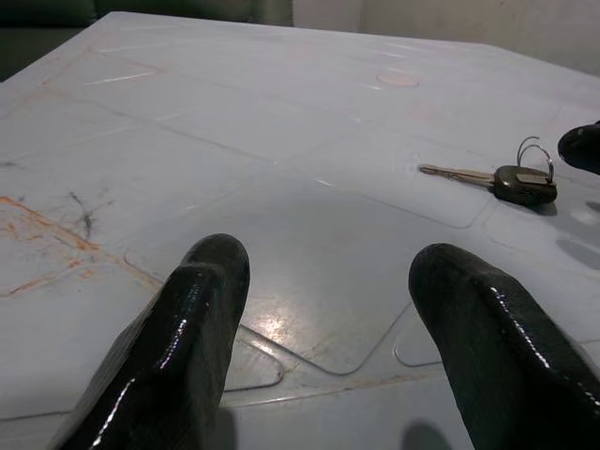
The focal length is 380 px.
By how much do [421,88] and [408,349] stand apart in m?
0.37

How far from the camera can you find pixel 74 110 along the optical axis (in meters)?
0.28

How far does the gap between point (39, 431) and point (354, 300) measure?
0.10 meters

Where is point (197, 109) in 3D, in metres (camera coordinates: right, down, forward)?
(-0.085, -0.090, 0.303)

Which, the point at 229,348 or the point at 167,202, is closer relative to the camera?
the point at 229,348

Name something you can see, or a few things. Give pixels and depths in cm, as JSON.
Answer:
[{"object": "key", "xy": [511, 181], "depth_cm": 22.1}]

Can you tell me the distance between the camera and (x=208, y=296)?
69 millimetres

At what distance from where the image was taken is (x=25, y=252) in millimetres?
152

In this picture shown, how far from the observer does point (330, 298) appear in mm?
147

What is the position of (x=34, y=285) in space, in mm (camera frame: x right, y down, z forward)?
(-98, 23, 139)

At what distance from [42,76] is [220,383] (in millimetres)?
369

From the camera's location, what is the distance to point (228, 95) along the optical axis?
342 mm

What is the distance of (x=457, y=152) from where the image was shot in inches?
10.85

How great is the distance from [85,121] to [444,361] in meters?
0.27

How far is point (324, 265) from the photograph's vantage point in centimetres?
16.2

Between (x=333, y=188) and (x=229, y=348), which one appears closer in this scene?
(x=229, y=348)

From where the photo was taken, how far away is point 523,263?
175 millimetres

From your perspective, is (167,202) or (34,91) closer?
(167,202)
